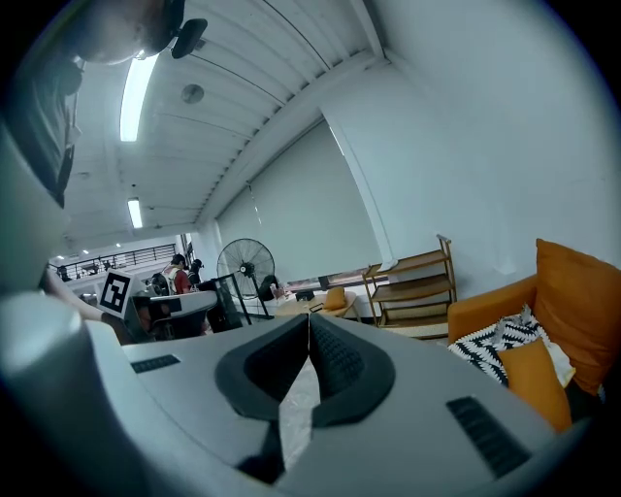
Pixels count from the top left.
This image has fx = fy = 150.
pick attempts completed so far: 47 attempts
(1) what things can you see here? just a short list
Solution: gripper, fan, shelf, orange sofa, cushions, people, ceiling lights
(2) Please report the distance between the lens and the wooden shelf seen at (x=412, y=282).
Solution: Maybe 3.7 feet.
(3) What distance separates the wooden shelf seen at (x=412, y=282) from the surface at (x=408, y=230)?
Solution: They're about 1.5 feet apart.
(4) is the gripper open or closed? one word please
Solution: closed
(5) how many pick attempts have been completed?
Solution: 47 attempts
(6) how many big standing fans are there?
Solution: just one
